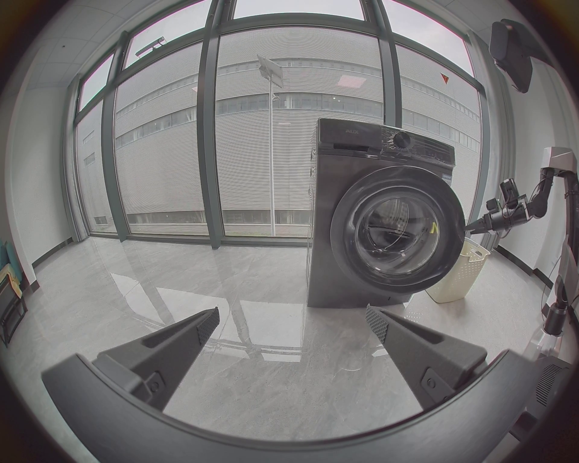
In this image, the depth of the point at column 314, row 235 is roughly 58.5 centimetres.
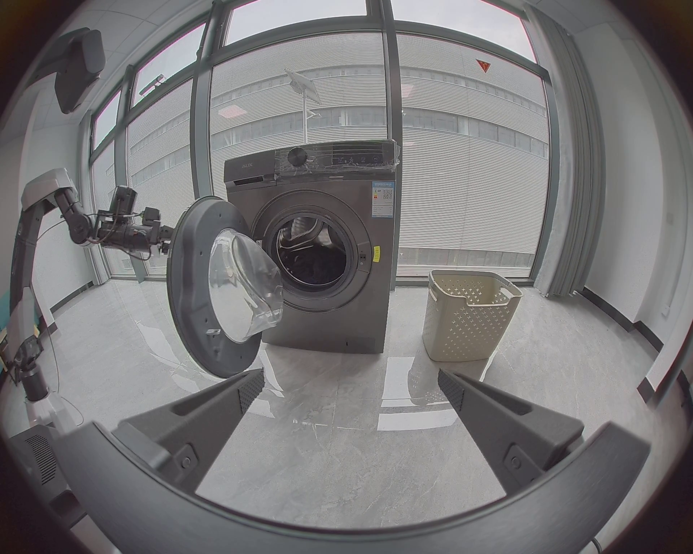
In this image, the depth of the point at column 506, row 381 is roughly 57.9 centimetres.
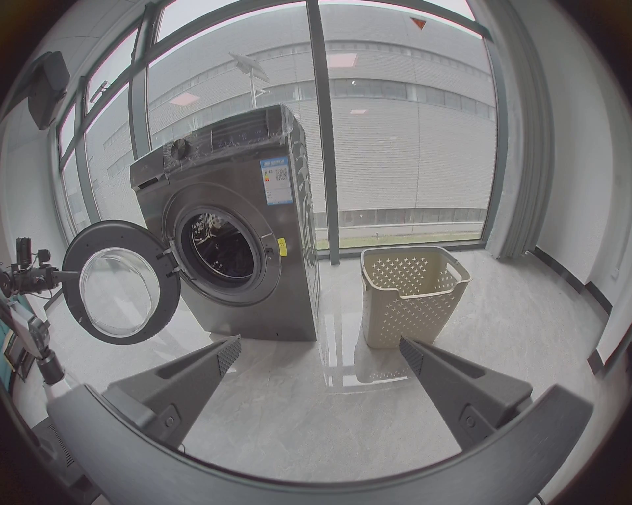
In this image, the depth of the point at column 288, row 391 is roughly 51.2 centimetres.
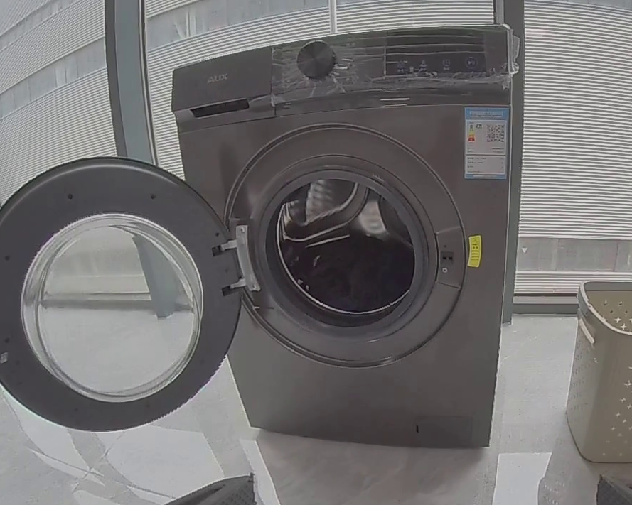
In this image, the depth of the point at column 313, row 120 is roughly 59.2 centimetres.
